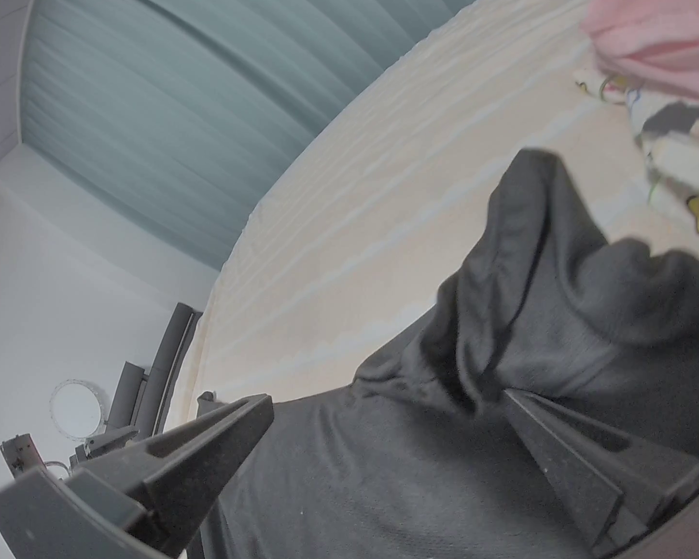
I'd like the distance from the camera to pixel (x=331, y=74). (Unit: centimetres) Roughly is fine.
Roughly 99 cm.
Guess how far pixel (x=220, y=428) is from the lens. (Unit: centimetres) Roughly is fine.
Close to 6 cm.
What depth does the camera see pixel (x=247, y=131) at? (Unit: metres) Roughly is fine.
It's 1.26 m away.
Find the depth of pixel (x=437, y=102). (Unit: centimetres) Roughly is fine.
Estimated at 26 cm.
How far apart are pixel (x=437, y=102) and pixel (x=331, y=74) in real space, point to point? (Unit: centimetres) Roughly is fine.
Just about 108 cm.
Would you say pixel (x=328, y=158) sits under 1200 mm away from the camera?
Yes.
